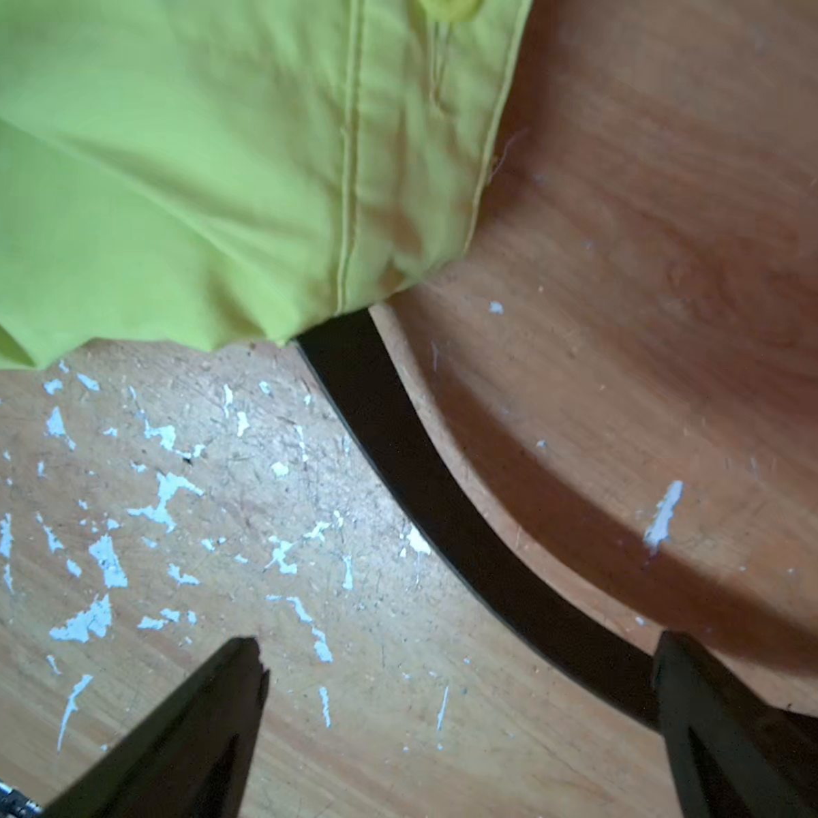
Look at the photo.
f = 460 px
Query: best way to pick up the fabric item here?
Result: pinch a fold or the hemmed edge
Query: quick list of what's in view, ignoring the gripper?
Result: yellow-green buttoned cloth, curved black strip, chipped wood-look surface
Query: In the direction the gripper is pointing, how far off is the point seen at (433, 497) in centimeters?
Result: 6.6
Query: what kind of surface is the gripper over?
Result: It's a worn wood-look surface with lots of pale chips and scratches.
